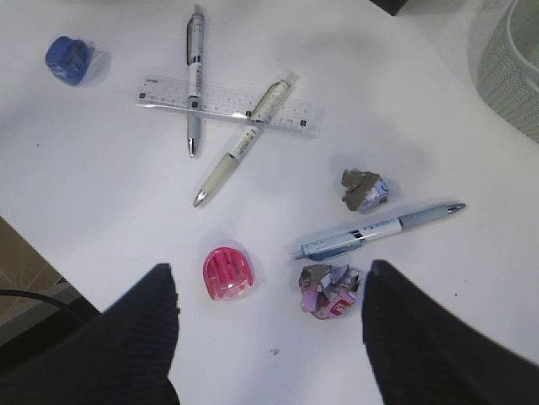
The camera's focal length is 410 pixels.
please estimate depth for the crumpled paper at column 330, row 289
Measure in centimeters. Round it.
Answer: 32 centimeters.
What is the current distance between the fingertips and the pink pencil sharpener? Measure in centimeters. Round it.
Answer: 22 centimeters.
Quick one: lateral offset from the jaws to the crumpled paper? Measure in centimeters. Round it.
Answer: 5 centimeters to the right.
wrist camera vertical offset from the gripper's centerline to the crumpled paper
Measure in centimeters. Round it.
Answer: 13 centimeters down.
